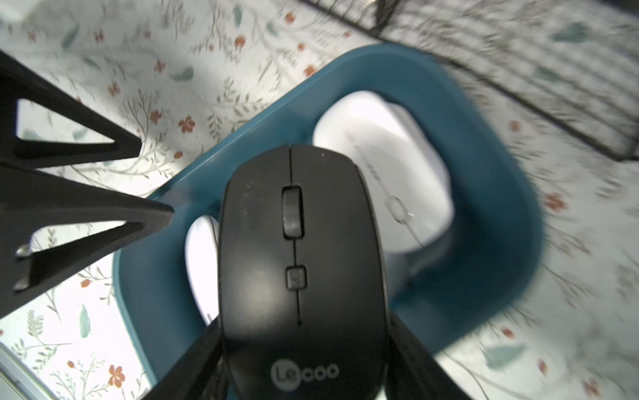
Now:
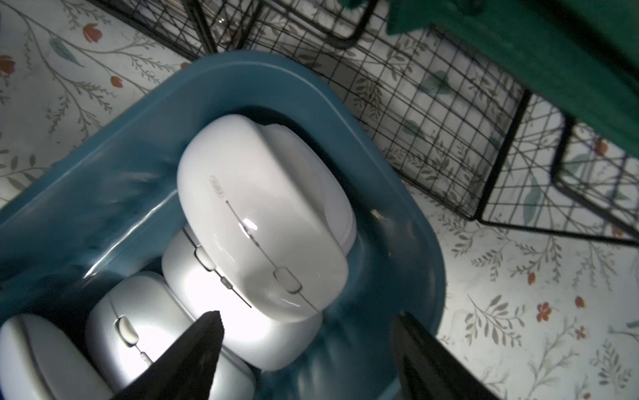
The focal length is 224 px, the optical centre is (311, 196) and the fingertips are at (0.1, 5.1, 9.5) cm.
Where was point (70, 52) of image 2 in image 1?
[277, 30]
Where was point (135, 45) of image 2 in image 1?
[316, 22]
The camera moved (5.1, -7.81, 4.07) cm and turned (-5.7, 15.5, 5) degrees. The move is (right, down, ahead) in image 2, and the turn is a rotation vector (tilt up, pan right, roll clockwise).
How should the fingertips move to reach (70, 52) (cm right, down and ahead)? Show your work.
Match in image 1: (277, 30)
Lens distortion: small
Corrected for the turn = (277, 30) rotated by (5.7, -15.5, -5) degrees = (185, -19)
Disparity in x = 185 - 70 = 115 px
Pixels from centre = 185 - 311 = -126 px
Depth = (focal length · move right - pixels from centre · move ahead) / disparity = (224 · 5.1 - (-126) · 4.07) / 115 = (1142.4 - (-512.82)) / 115 = 1655.22 / 115 = 14.4 cm
Right of the camera ≈ -15.6 cm
Down from the camera ≈ -8.7 cm
Offset = (right, down, depth) - fingertips = (-15.6, -8.7, 14.4) - (0.1, 5.1, 9.5) = (-15.7, -13.8, 4.9) cm
Is that point where the fingertips would close? no
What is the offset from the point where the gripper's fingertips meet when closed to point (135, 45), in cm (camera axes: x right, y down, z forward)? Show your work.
Match in image 1: (316, 22)
Lens distortion: small
Corrected for the turn = (316, 22) rotated by (5.7, -15.5, -5) degrees = (233, -23)
Disparity in x = 233 - 135 = 98 px
Pixels from centre = 233 - 311 = -78 px
Depth = (focal length · move right - pixels from centre · move ahead) / disparity = (224 · 5.1 - (-78) · 4.07) / 98 = (1142.4 - (-317.46)) / 98 = 1459.86 / 98 = 14.9 cm
Right of the camera ≈ -11.7 cm
Down from the camera ≈ -9.4 cm
Offset = (right, down, depth) - fingertips = (-11.7, -9.4, 14.9) - (0.1, 5.1, 9.5) = (-11.8, -14.5, 5.4) cm
Is that point where the fingertips would close? no
